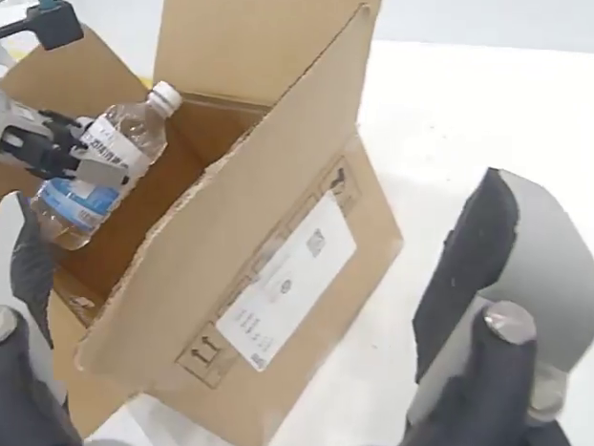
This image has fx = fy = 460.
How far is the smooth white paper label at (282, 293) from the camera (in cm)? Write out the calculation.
True span ≈ 13.2 cm
Endpoints: (236, 349), (345, 220)
Apparent span = √((345 - 236)² + (349 - 220)²) = 169 px
Distance = focal length × true span / apparent span = 460 × 13.2 / 169 = 35.9 cm
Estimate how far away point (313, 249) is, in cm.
35.7
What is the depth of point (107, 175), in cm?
38.8
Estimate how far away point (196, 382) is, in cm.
31.2
